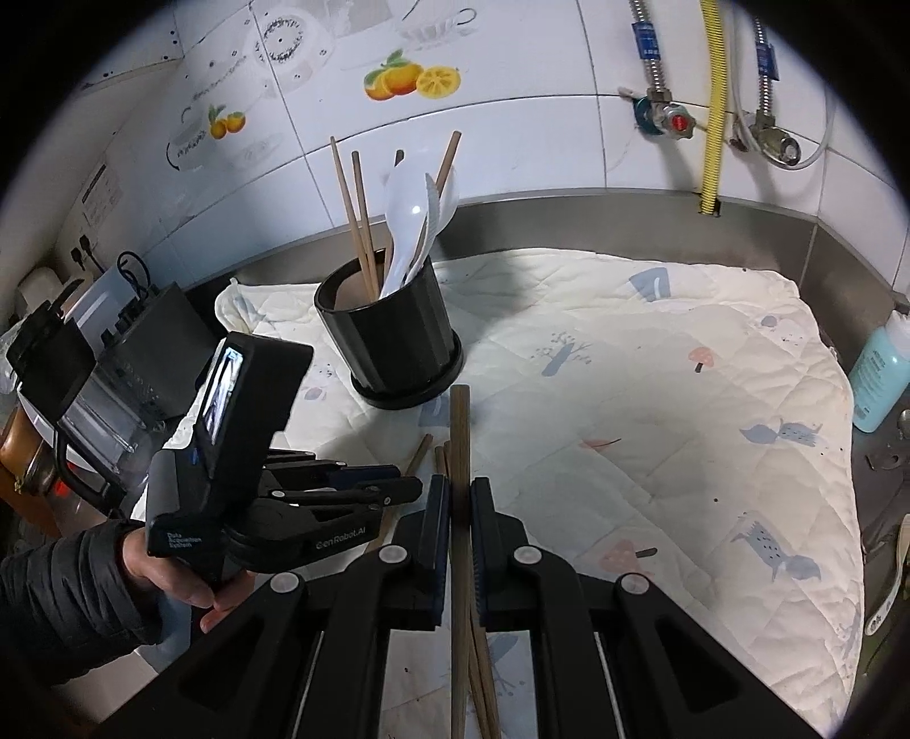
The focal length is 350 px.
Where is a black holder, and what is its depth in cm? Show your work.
Location: (399, 345)
Edges: (341, 353), (443, 304)
Apparent size = sqrt((443 - 341)^2 + (353 - 304)^2) = 113 px
True size ≈ 9.4 cm
Distance from the camera = focal length * true size / apparent size = 350 * 9.4 / 113 = 29.1 cm
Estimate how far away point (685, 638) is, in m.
0.045
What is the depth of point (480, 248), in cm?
36.4
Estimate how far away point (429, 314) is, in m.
0.271
